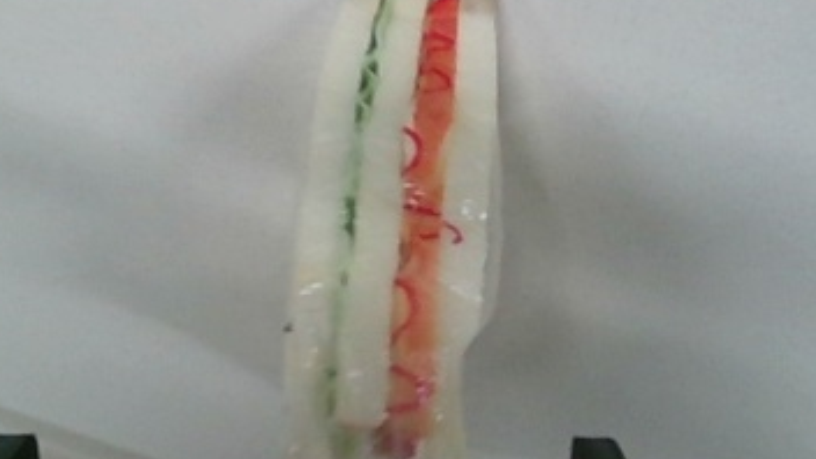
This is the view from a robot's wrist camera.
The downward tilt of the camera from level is 71 degrees.
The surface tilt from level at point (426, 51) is 50 degrees.
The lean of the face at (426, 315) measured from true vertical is 46 degrees.
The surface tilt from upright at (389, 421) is 74 degrees.
